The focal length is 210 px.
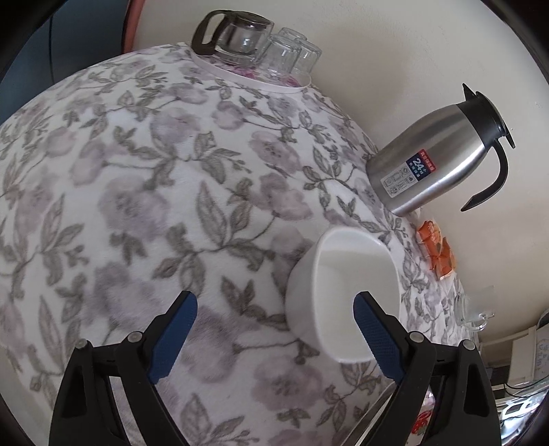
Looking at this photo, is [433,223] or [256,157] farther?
[433,223]

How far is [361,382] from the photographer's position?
188 mm

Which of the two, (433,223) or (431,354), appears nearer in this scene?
(431,354)

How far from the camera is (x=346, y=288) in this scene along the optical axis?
22.3 centimetres

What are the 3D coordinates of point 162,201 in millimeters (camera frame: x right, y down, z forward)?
(-100, -31, 170)

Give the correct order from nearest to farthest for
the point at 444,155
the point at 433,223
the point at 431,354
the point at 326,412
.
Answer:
the point at 431,354 → the point at 326,412 → the point at 444,155 → the point at 433,223

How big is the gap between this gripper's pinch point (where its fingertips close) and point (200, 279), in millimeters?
68

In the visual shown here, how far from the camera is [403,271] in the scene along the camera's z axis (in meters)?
0.275

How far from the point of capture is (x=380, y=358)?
74mm

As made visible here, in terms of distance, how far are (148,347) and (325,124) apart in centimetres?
39.8

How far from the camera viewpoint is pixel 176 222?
0.558 feet

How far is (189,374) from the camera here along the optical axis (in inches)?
5.12

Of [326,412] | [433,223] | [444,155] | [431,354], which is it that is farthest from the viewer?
[433,223]

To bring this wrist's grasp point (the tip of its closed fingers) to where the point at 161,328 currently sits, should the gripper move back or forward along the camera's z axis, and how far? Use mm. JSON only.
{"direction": "back", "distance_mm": 56}

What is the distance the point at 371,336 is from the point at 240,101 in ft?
1.054

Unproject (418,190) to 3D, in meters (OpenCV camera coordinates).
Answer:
(0.229, -0.072, 0.270)

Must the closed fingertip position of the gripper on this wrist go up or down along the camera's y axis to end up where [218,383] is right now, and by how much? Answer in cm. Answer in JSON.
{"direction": "down", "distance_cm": 8.5}

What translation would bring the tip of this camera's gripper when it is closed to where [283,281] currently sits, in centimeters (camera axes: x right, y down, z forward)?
(0.9, 0.8, 6.4)

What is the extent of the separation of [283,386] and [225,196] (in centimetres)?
18.9

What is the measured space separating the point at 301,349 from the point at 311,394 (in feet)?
0.171

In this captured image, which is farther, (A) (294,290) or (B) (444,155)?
(B) (444,155)

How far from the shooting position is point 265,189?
0.220m

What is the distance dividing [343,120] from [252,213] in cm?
33.0

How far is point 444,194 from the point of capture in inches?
14.81

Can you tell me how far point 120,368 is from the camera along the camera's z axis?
4.7 cm

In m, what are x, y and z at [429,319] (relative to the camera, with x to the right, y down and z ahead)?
(0.280, 0.150, 0.281)

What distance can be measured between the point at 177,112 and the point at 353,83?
38.9 centimetres
